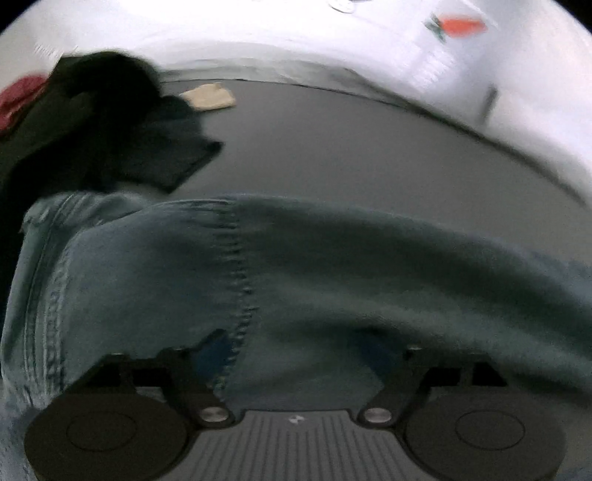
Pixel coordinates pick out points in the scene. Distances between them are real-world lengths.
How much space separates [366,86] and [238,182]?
0.251m

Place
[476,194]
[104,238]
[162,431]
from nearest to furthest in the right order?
[162,431], [104,238], [476,194]

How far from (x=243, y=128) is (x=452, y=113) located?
11.03 inches

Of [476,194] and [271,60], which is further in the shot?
[271,60]

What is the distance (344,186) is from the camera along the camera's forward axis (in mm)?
223

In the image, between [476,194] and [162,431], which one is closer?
[162,431]

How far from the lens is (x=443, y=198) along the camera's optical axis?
217 millimetres

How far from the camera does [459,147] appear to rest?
0.261 m

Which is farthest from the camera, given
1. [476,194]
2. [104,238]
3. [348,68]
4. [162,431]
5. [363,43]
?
[348,68]

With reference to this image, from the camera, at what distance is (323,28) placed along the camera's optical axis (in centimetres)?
25.9

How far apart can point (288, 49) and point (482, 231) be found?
0.349m

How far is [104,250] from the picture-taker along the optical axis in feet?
0.441

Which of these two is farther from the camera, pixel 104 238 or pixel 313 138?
pixel 313 138

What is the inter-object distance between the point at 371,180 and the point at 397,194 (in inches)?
1.04

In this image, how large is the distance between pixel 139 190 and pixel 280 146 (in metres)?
0.145

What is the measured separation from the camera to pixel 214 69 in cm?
38.0

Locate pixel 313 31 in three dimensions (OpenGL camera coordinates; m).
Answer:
(0.035, 0.306, -0.269)

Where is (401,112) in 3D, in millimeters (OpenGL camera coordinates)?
(147, 191, -293)

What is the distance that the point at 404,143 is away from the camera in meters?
0.258

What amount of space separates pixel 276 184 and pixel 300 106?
146 millimetres

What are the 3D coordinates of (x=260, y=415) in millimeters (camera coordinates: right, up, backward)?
(-6, -37, -58)

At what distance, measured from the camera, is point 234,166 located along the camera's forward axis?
240 mm

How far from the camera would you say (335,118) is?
281 millimetres
